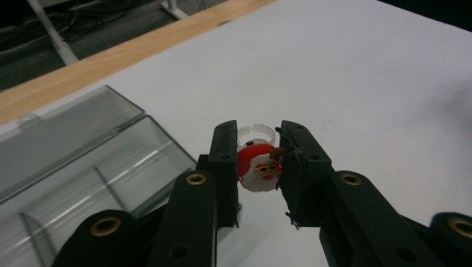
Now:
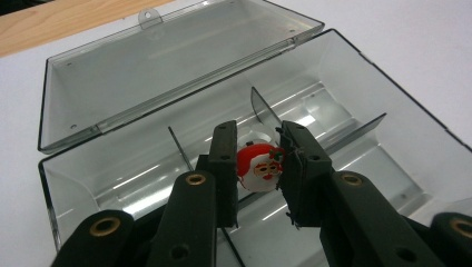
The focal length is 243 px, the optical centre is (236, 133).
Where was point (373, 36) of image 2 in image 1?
[209, 104]
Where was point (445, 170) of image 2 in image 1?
hidden
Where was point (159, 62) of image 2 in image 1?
[35, 155]
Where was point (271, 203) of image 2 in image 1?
hidden
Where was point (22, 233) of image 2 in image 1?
out of view
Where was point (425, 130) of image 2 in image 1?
hidden
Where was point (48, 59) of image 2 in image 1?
out of view
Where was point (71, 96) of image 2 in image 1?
out of view
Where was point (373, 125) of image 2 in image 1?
hidden
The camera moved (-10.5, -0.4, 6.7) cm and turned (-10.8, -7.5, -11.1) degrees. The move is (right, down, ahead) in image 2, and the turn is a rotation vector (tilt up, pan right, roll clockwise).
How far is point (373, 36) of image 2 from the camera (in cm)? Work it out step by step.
Same point in image 1: (209, 104)
Lens distortion: small
Without the rotation = (209, 104) rotated by (10.8, 7.5, 11.1) degrees = (251, 55)
Disparity in x = 251 - 373 = -122 px
Pixels from centre = 251 - 236 = 15 px
Depth = (focal length * move right - pixels from centre * move ahead) / disparity = (243 * (-10.5) - 15 * 6.7) / (-122) = (-2551.5 - 100.5) / (-122) = -2652 / (-122) = 21.7 cm
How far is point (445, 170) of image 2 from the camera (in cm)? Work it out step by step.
Same point in image 1: hidden, so can't triangulate
Depth by eye: about 13.4 cm
